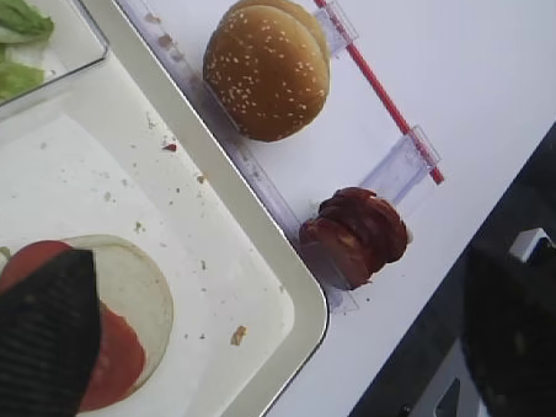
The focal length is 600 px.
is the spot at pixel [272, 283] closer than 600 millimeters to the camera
Yes

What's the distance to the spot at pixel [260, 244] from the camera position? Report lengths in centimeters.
Approx. 40.4 centimeters

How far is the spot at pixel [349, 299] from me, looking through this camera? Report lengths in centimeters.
Approx. 44.5 centimeters

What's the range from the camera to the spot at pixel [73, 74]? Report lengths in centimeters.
Approx. 33.6 centimeters

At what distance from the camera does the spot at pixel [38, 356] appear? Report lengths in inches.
Approx. 3.8 inches

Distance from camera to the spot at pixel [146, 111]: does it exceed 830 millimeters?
No

